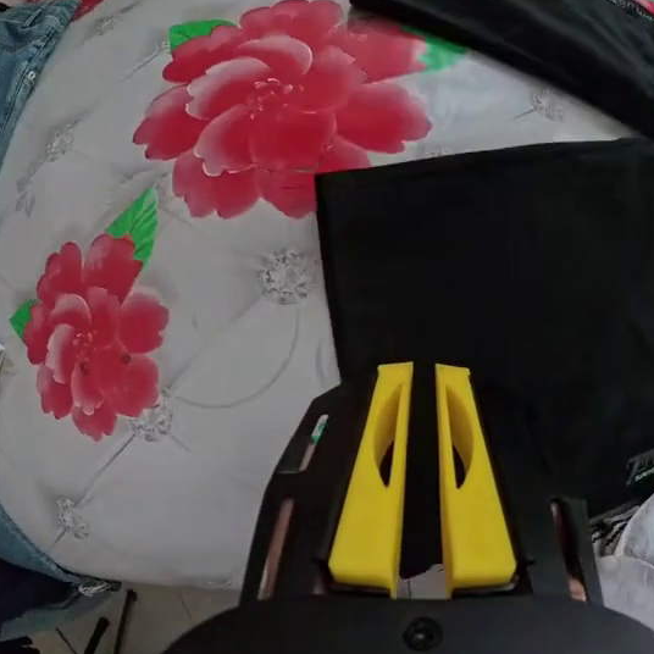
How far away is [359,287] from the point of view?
17.5cm

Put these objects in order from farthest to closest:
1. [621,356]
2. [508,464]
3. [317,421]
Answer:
[621,356]
[317,421]
[508,464]

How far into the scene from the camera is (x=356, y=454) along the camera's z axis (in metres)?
0.082

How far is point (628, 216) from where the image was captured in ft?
0.528

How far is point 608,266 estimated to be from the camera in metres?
0.163

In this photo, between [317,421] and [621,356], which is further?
[621,356]

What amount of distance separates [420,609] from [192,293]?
0.176 metres

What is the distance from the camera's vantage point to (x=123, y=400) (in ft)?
0.596

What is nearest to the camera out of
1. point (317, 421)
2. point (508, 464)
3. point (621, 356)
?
point (508, 464)

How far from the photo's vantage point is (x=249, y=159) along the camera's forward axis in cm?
18.4

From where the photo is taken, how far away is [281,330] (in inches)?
6.99

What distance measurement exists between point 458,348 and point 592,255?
0.107m

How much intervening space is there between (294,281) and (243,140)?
89mm

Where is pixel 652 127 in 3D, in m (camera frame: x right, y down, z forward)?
(0.234, -0.173, 0.161)

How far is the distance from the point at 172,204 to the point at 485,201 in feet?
0.569

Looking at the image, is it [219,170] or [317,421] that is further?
[219,170]

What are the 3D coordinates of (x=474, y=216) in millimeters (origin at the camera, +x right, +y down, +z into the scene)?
(77, -63, 171)

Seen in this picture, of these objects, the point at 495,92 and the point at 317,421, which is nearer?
the point at 317,421

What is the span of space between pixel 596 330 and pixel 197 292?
22.9cm

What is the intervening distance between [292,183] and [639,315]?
0.754 feet

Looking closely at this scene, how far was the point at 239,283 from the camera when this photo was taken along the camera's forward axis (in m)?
0.181

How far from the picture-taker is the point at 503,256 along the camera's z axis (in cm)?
16.8

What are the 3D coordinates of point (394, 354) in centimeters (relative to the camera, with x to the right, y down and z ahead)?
(3.4, 1.3, 17.1)
